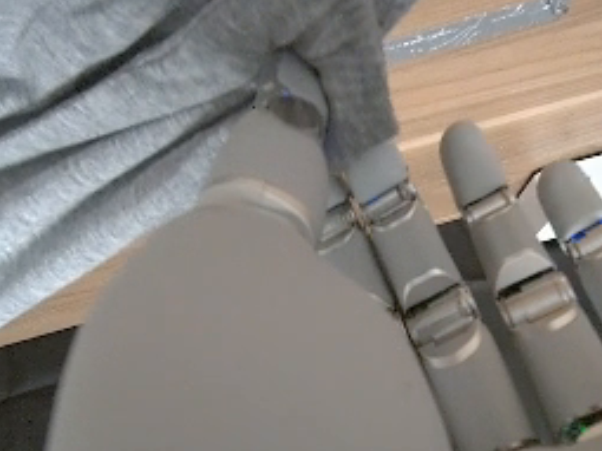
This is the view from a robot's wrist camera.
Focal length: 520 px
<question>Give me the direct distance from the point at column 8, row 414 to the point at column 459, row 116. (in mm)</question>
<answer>My estimate is 486 millimeters.</answer>
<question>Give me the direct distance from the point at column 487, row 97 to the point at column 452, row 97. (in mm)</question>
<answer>My estimate is 28 millimeters.</answer>
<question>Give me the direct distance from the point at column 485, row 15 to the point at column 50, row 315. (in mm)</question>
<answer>My estimate is 431 millimeters.</answer>
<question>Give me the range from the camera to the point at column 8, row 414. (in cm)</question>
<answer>It's roughly 52.2 centimeters from the lens.</answer>
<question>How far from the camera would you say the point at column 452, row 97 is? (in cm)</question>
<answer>Depth: 34.7 centimeters.</answer>
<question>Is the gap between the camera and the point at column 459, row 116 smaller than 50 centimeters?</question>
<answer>Yes.</answer>
